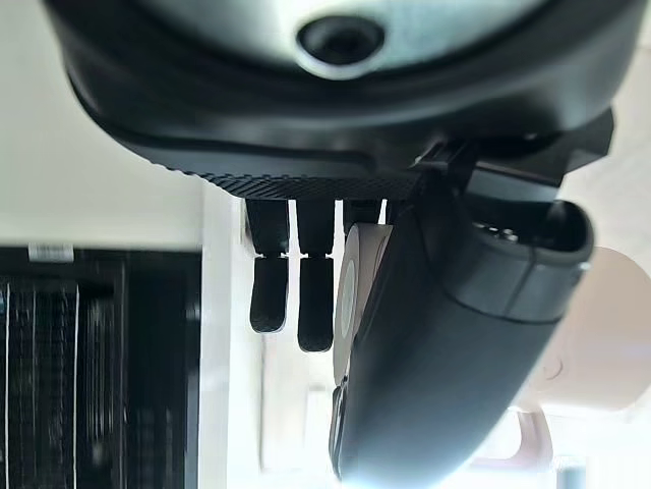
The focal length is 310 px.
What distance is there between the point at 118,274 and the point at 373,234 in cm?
46.0

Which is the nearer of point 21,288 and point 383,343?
point 383,343

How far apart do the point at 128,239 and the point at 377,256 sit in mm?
459

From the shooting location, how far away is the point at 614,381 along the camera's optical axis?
0.380 feet

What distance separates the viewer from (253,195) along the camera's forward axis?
10.4 cm

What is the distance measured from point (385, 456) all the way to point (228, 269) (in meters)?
0.38

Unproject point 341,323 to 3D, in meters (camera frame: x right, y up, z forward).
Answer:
(0.000, -0.026, 0.124)

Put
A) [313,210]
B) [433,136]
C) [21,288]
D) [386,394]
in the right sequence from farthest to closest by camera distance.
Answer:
[21,288] > [313,210] > [386,394] > [433,136]

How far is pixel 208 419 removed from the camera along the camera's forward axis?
41.8 centimetres

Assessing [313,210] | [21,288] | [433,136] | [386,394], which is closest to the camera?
[433,136]

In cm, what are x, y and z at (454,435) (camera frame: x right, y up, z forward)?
(2.8, -4.4, 7.7)

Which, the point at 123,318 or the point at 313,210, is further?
the point at 123,318

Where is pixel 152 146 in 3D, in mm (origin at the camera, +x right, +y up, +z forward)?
(-36, 21, 58)

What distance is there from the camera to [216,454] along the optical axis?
41.7 cm

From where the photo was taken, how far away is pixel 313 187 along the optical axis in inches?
3.74

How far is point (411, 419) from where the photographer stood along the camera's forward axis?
77 millimetres

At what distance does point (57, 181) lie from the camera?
430mm

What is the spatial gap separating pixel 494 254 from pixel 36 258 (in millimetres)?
578

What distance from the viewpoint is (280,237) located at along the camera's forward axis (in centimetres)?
14.5

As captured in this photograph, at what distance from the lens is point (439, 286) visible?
0.06 metres

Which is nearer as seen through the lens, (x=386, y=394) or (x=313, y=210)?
(x=386, y=394)

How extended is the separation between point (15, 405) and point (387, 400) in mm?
589

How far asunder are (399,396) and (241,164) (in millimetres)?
64
